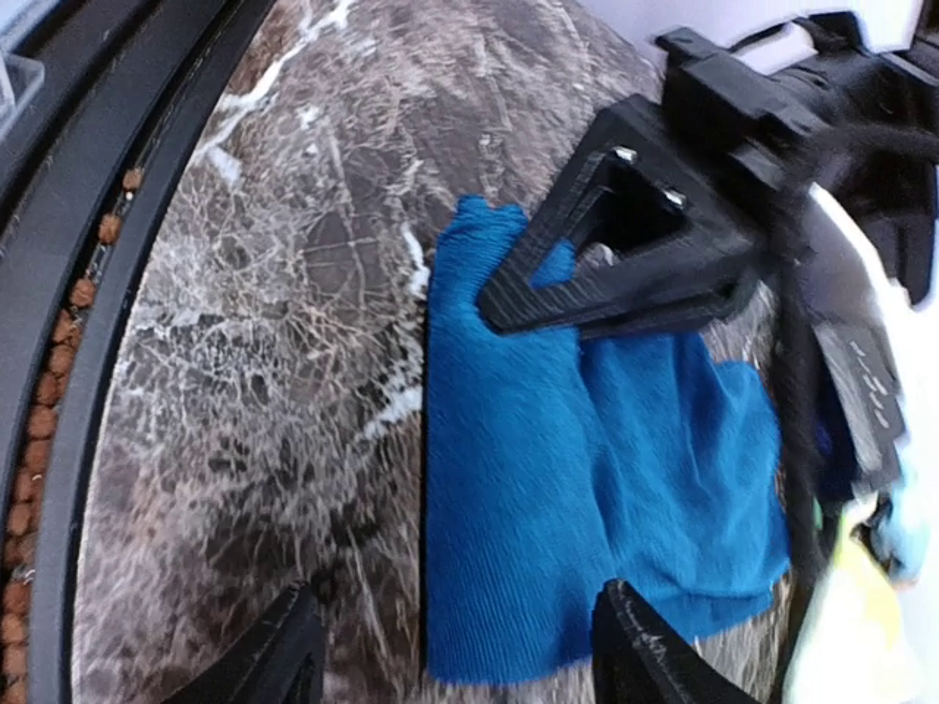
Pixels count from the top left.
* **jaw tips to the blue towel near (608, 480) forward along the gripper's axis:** 6 centimeters
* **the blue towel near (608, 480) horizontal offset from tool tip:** 5 centimeters to the right
